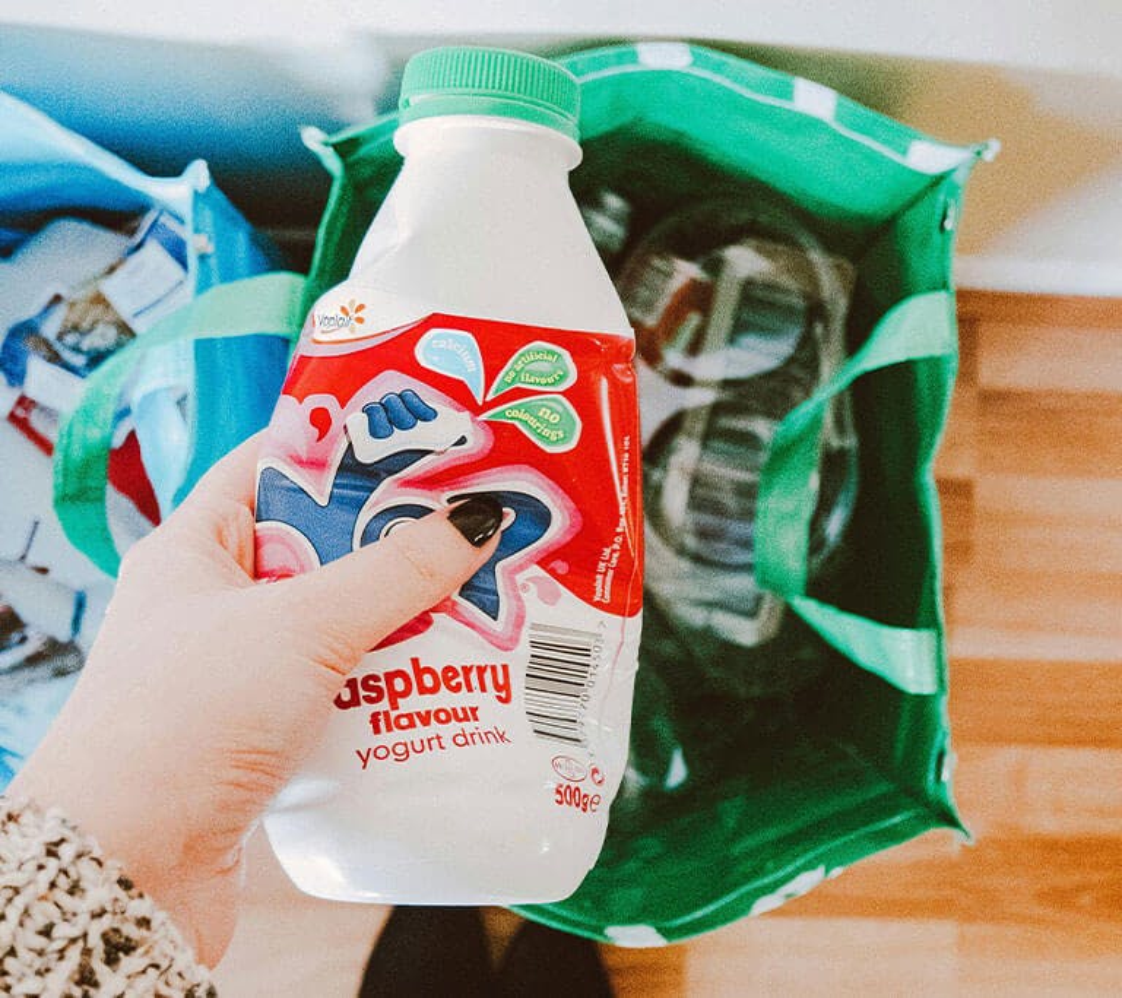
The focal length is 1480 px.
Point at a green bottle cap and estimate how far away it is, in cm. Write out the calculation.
Pixel: (490, 86)
Opposite edges: (402, 78), (579, 95)
Apparent size = sqrt((579 - 402)^2 + (95 - 78)^2) = 178 px
Actual size: about 3.8 cm
Depth = focal length * actual size / apparent size = 1480 * 3.8 / 178 = 31.6 cm
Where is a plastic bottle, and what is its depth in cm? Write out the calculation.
Pixel: (439, 428)
Opposite edges: (456, 902), (485, 54)
Apparent size = sqrt((485 - 456)^2 + (902 - 54)^2) = 848 px
Actual size: about 18.3 cm
Depth = focal length * actual size / apparent size = 1480 * 18.3 / 848 = 31.9 cm
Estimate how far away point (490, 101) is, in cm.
31.8
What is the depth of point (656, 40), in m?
0.379
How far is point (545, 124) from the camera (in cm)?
32.3
